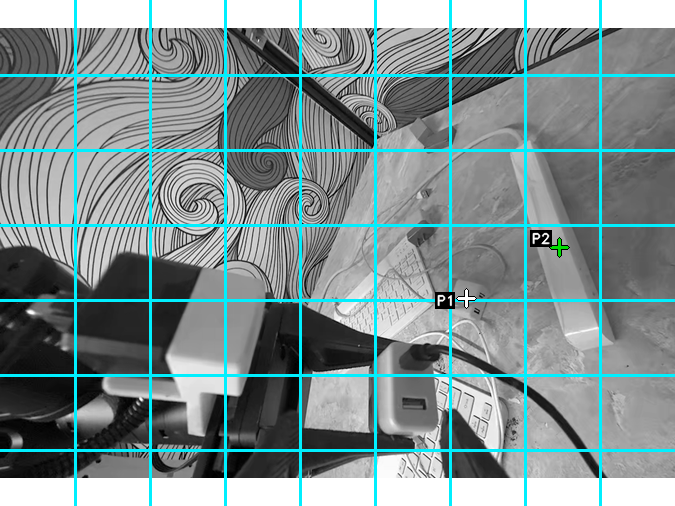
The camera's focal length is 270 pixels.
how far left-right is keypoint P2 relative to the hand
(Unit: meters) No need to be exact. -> For keypoint P2: 0.18 meters right.
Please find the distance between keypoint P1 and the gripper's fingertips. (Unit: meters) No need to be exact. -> Roughly 0.26 meters.
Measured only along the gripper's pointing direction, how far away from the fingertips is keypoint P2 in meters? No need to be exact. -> Roughly 0.17 meters.
